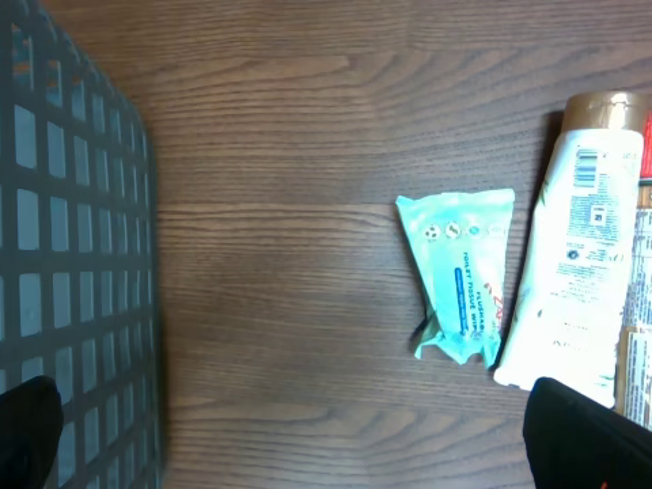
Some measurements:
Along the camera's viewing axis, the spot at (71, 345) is 8.1 in out.
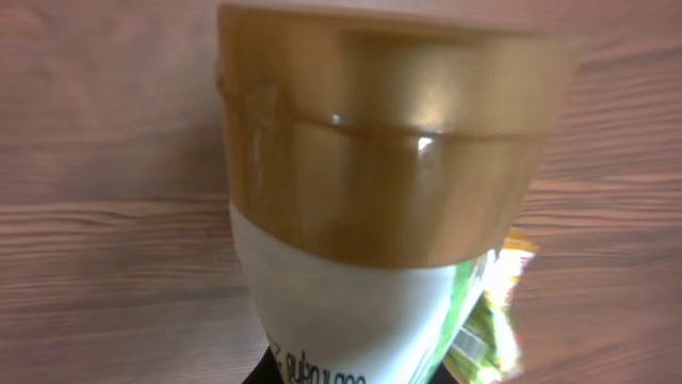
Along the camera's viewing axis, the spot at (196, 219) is 10.0 in out.
